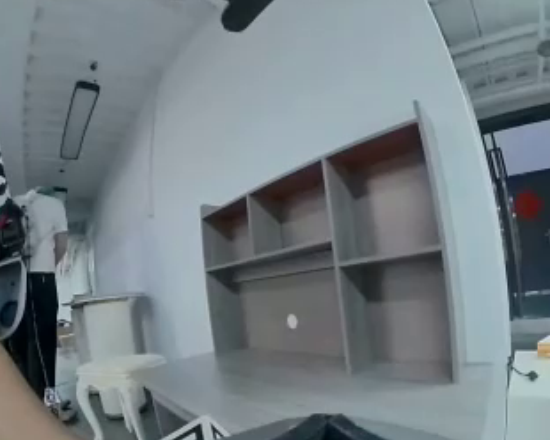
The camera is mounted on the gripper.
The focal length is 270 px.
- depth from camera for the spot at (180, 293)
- about 61.2 in
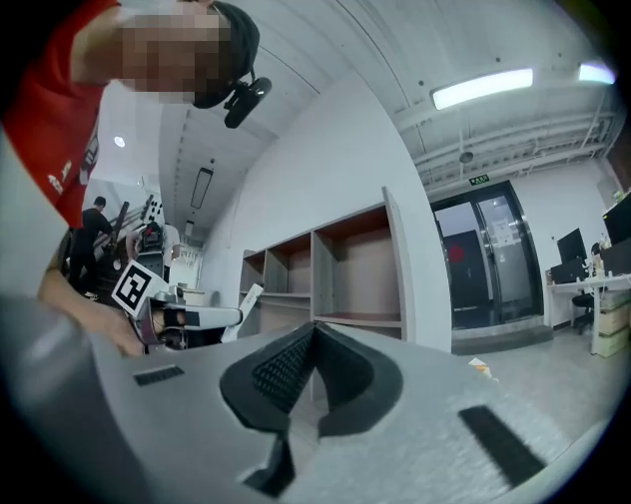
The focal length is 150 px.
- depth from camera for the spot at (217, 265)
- about 83.7 in
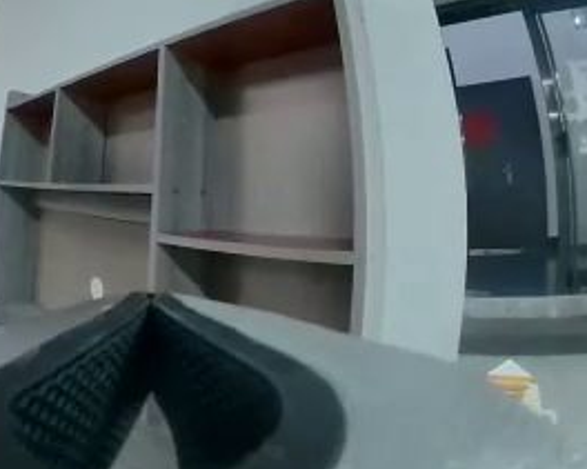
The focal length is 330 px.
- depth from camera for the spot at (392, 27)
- about 16.6 in
